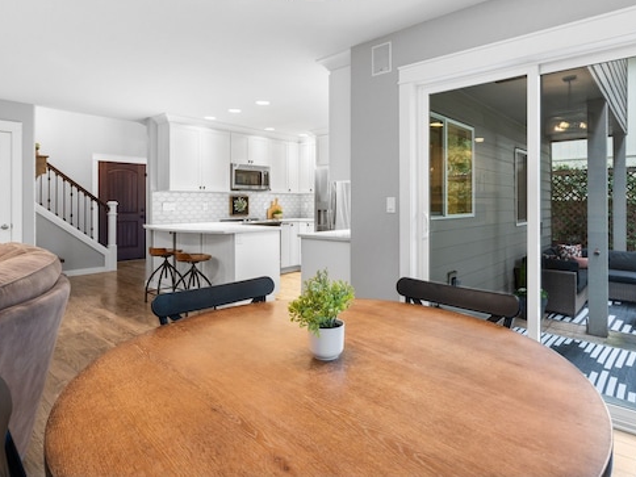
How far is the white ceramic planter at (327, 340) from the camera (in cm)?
115.4
